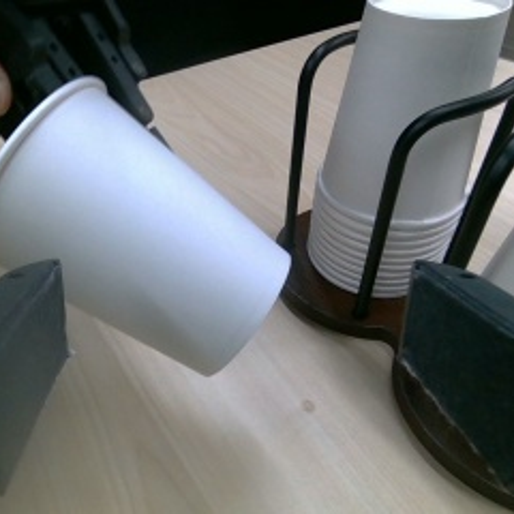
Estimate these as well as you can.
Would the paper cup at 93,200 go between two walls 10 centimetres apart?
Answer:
yes
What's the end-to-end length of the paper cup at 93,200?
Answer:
roughly 9.7 centimetres
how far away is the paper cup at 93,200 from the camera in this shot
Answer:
roughly 14.2 centimetres
